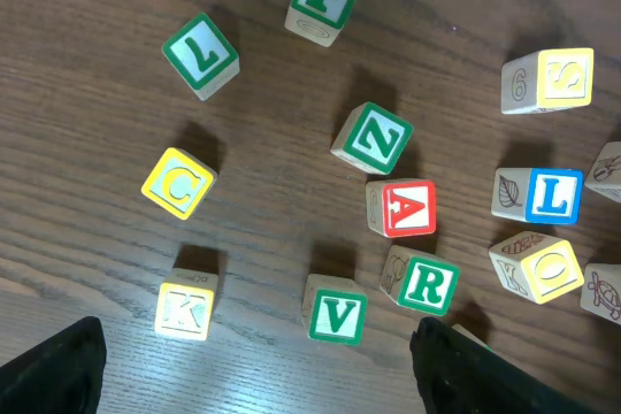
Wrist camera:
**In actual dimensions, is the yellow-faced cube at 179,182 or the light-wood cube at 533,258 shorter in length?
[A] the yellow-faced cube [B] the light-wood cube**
A

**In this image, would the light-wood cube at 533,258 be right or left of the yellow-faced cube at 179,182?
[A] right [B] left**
A

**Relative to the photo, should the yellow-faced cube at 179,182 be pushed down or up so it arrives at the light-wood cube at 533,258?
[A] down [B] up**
A

